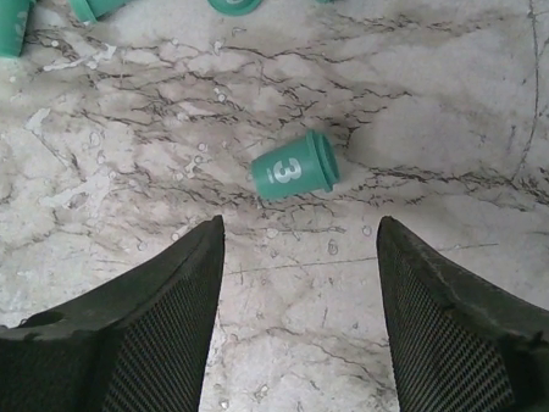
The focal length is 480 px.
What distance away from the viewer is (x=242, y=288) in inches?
11.14

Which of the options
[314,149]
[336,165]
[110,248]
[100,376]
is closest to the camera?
[100,376]

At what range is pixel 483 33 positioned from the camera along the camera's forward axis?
27.9 cm

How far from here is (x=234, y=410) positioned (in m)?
0.279

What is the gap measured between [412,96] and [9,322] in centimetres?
27.4

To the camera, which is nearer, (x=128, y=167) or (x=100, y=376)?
(x=100, y=376)

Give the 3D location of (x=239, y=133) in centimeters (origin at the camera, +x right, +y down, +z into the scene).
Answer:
(-2.1, -4.4, 28.9)

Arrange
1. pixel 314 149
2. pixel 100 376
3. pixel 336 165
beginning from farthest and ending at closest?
1. pixel 336 165
2. pixel 314 149
3. pixel 100 376

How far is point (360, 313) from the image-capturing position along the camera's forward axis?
0.904 ft

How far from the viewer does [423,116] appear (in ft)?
0.916

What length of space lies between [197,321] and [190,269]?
1.5 centimetres

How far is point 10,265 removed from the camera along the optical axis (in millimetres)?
297

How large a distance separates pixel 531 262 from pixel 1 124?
32.9 centimetres

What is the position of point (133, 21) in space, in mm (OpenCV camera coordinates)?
(-89, -117, 301)

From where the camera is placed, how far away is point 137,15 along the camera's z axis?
30.1 centimetres

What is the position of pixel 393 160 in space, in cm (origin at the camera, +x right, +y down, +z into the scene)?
(7.1, -2.7, 27.9)

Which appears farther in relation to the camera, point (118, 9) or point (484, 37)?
point (118, 9)

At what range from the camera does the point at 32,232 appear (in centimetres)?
29.7

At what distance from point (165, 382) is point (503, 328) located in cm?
6.2

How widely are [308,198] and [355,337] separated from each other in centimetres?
8.4

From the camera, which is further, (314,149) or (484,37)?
(484,37)

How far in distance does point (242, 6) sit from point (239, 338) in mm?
196

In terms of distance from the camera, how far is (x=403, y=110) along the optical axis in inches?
11.06
